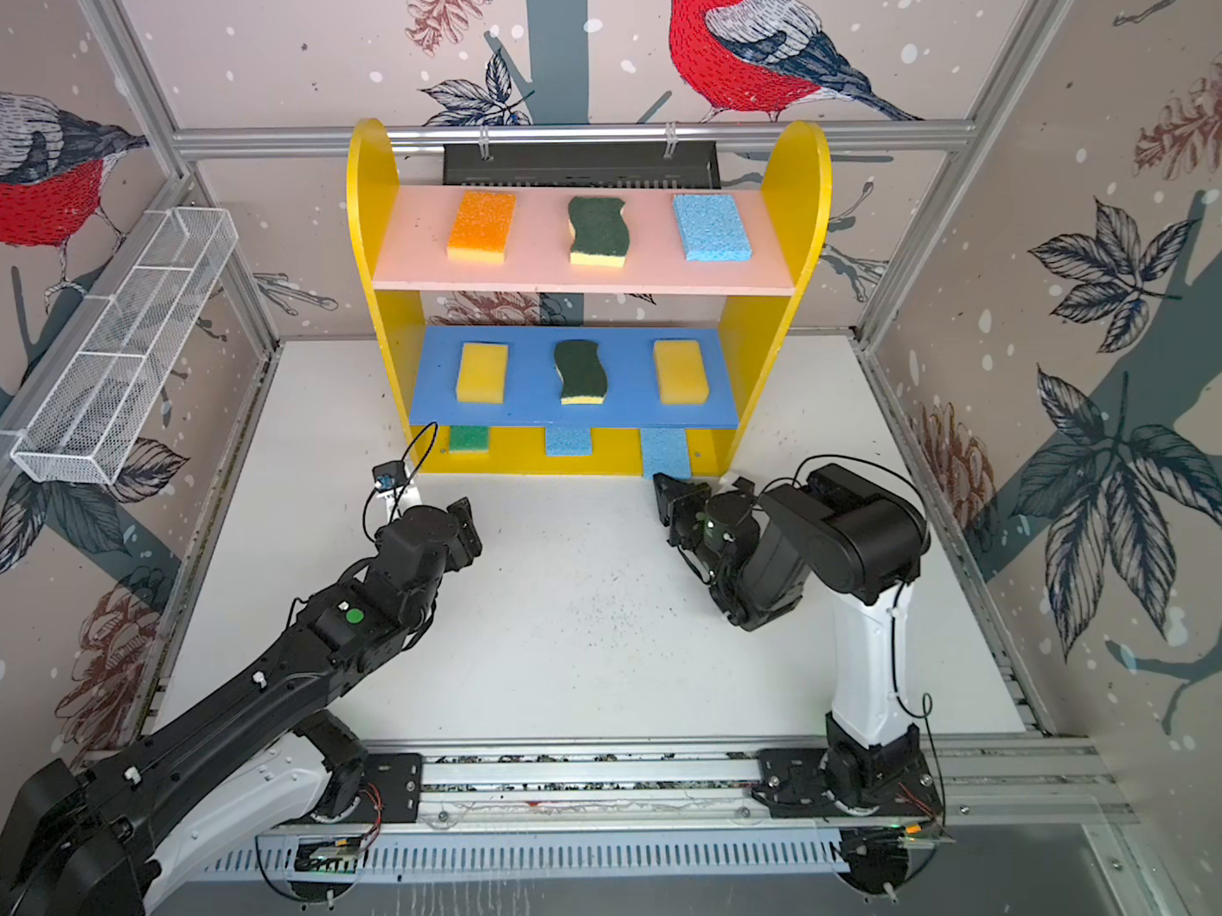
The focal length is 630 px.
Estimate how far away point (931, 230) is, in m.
1.062
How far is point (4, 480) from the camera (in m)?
0.620
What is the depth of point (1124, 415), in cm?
70.6
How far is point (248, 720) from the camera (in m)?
0.485
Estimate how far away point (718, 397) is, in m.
0.955
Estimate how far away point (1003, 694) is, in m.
0.822
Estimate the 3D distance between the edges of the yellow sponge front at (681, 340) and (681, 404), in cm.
11.5
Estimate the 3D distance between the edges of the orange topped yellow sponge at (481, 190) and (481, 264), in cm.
11.6
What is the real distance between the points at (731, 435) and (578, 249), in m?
0.398
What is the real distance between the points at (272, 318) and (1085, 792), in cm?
141.3
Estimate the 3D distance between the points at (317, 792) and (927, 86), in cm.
117.6
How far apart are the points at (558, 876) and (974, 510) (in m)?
0.797
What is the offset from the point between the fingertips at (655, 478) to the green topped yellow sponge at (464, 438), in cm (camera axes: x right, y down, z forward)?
-30.8, -6.1, 3.7
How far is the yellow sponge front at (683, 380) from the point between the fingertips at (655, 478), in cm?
16.9
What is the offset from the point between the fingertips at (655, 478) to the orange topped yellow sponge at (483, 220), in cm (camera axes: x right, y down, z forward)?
-25.5, -34.8, -23.5
